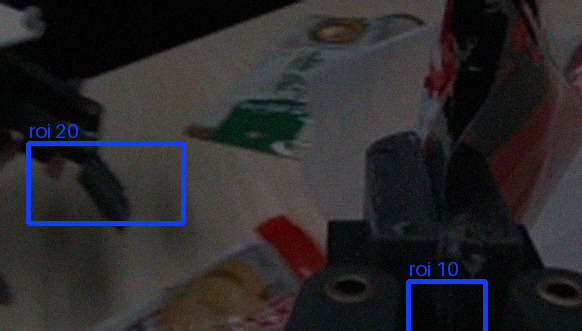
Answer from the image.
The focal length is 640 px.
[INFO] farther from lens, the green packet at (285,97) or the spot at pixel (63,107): green packet at (285,97)
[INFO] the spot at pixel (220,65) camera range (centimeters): 55.5
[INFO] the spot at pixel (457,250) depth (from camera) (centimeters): 7.6
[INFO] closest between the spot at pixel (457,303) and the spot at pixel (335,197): spot at pixel (457,303)
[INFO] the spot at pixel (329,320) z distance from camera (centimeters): 6.5
